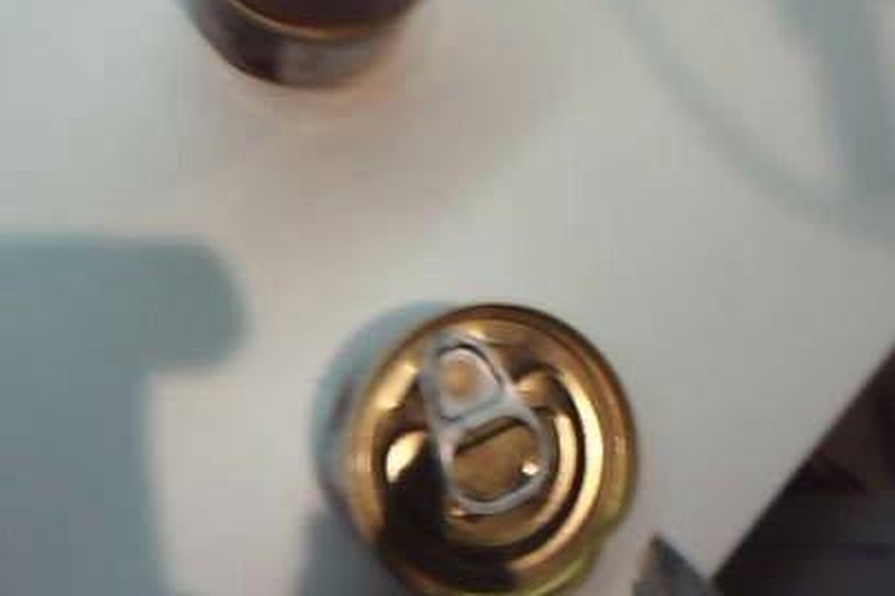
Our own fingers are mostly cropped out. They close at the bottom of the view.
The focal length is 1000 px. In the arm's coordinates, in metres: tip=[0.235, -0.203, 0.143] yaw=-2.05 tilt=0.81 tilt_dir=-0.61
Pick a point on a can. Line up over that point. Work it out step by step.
Can: pixel (479, 448)
Where the gripper would land: (278, 521)
Error right in the picture ~ 0.033 m
Error up in the picture ~ 0.014 m
Picture right, in the arm's axes = (cos(yaw), sin(yaw)) = (cos(-2.05), sin(-2.05)) = (-0.461, -0.887)
Picture up, in the arm's axes = (-sin(yaw), cos(yaw)) = (0.887, -0.461)
Move = error right * picture right + error up * picture up = 0.033 * (-0.461, -0.887) + 0.014 * (0.887, -0.461) = (-0.003, -0.036) m
New position = tip + move = (0.235, -0.203) + (-0.003, -0.036) = (0.232, -0.239) m
Distance to move = sqrt((-0.003)**2 + (-0.036)**2) = 0.036 m
Lined up before the move (within 0.02 m)? 0.036 >= 0.02, so no
